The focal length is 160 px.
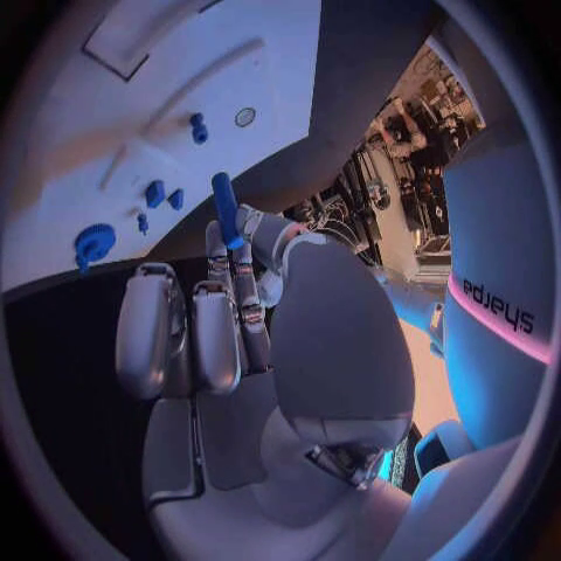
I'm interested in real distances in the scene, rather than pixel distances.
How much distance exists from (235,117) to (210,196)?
0.150 metres

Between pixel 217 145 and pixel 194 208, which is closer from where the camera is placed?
pixel 217 145

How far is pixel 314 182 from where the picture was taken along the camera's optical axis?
0.474 m

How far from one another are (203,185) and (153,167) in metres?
0.094

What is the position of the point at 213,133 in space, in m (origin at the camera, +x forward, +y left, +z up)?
(0.127, 0.065, 0.120)

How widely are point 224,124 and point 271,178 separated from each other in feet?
0.644

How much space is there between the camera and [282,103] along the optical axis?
0.133m

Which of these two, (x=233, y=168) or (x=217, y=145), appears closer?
(x=217, y=145)

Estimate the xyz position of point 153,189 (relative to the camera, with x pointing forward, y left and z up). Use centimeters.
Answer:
(13.2, 13.6, 8.0)

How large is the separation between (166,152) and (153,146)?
0.015 m

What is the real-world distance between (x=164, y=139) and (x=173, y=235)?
0.241m

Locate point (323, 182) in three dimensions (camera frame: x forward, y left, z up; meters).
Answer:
(0.511, -0.168, 0.281)

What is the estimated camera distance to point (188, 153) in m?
0.132

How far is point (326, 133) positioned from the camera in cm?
22.8

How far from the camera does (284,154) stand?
244 mm

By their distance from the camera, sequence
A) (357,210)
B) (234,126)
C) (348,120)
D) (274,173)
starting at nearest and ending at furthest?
(234,126), (348,120), (274,173), (357,210)

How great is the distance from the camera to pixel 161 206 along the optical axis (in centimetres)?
18.3

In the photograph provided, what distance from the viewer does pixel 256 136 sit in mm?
166

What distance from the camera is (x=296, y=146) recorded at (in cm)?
23.5

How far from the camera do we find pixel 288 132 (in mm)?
188

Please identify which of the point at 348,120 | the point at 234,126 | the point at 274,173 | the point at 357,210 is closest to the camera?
the point at 234,126

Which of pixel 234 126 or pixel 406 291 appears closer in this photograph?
pixel 234 126

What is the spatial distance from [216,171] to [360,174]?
0.590 m
